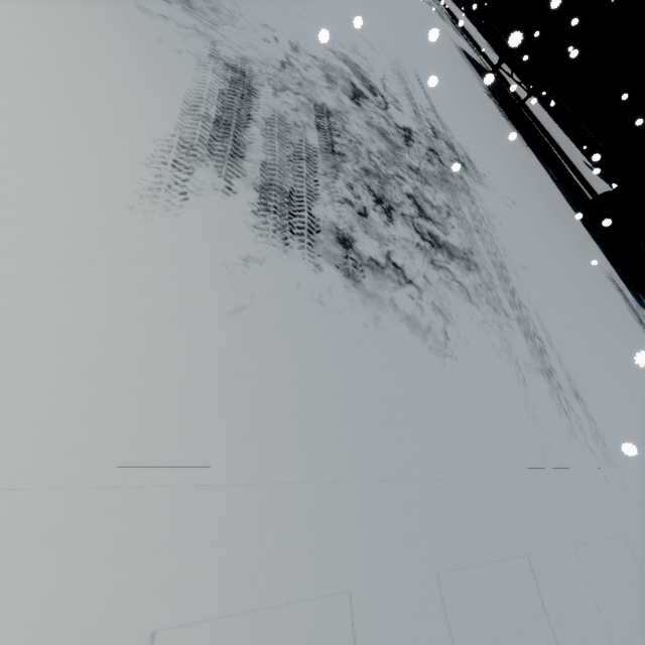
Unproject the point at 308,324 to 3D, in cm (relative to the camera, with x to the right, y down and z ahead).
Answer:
(-9, 1, 219)

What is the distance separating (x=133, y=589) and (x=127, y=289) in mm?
1288

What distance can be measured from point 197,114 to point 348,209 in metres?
1.52

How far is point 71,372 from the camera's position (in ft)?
4.52

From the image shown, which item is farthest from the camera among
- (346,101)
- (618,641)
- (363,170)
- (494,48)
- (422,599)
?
(494,48)

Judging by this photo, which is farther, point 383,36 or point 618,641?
point 383,36

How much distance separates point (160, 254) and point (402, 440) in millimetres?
1877

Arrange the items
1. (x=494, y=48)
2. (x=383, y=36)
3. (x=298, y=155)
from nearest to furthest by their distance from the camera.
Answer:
(x=298, y=155) < (x=383, y=36) < (x=494, y=48)

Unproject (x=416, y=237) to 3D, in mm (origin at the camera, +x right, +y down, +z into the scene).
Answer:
(1041, -941, 3562)

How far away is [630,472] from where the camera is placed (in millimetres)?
3322

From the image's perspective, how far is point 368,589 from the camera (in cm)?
154

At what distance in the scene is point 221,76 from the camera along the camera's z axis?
320 cm

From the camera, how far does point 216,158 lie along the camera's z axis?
2.55 m

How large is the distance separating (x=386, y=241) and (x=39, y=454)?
293 centimetres

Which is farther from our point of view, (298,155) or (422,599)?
(298,155)

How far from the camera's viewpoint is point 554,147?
1322 cm

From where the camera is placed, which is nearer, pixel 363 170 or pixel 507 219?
pixel 363 170

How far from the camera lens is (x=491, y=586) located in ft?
6.18

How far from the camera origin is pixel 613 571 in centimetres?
245

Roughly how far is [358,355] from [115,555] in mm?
1605

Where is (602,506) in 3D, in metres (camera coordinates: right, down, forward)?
(2.42, 1.59, 2.79)

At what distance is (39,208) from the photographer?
167 cm

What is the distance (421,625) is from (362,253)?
8.14ft
